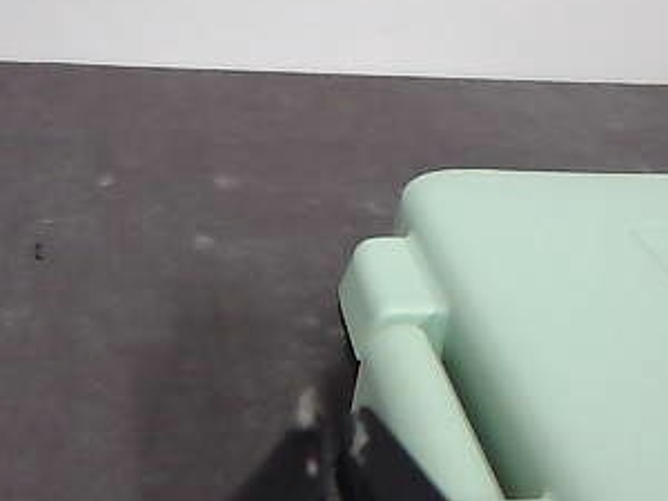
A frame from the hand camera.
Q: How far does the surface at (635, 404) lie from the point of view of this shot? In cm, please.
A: 24.8 cm
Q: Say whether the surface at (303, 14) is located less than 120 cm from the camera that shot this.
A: Yes
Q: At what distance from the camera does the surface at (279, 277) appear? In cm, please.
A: 46.1 cm
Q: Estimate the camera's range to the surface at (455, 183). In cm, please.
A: 35.4 cm
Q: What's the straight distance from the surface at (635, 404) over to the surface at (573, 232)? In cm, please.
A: 9.3 cm
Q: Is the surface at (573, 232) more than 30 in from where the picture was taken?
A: No
